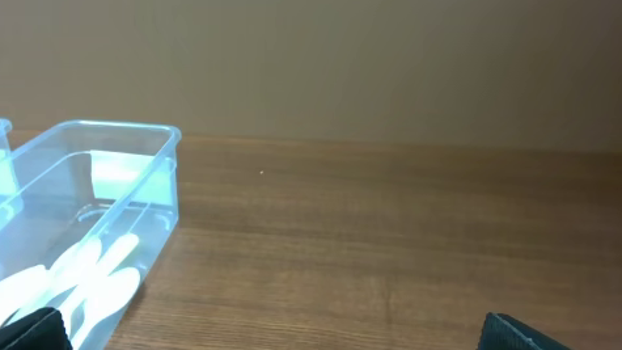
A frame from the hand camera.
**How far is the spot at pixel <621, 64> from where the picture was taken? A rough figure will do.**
roughly 23 in

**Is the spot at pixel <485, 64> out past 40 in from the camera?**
no

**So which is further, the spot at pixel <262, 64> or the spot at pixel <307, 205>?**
the spot at pixel <262, 64>

